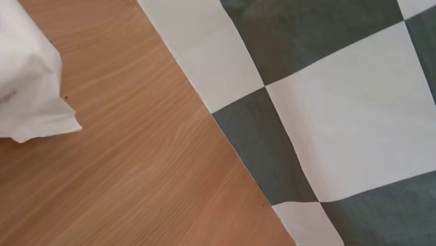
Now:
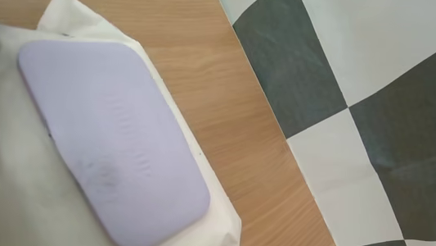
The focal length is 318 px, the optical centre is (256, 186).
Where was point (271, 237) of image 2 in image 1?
[126, 96]
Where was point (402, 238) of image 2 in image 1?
[262, 85]
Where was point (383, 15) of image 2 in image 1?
out of view
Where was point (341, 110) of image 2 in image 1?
out of view
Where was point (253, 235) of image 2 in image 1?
[102, 93]
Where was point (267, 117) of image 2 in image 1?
out of view
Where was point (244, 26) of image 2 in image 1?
out of view
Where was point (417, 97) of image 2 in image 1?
out of view
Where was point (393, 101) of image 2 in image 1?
out of view
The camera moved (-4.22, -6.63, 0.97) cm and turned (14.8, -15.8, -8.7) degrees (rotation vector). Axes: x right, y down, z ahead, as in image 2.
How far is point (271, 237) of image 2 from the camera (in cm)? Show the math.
Same point in image 1: (126, 96)
Lens distortion: small
Without the rotation = (126, 96) rotated by (-14.8, 15.8, 8.7) degrees = (231, 173)
Shift in y = 173 - 237 = -64 px
Pixels from centre = 173 - 186 = -13 px
Depth = (focal length * move down - pixels from centre * move ahead) / shift = (318 * (-6.63) - (-13) * 0.97) / (-64) = (-2108.34 - (-12.61)) / (-64) = -2095.73 / (-64) = 32.7 cm
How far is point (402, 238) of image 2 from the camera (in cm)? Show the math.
Same point in image 1: (262, 85)
Lens distortion: small
Without the rotation = (262, 85) rotated by (-14.8, 15.8, 8.7) degrees = (360, 177)
Shift in y = 177 - 238 = -61 px
Pixels from centre = 177 - 186 = -9 px
Depth = (focal length * move down - pixels from centre * move ahead) / shift = (318 * (-6.63) - (-9) * 0.97) / (-61) = (-2108.34 - (-8.73)) / (-61) = -2099.61 / (-61) = 34.4 cm
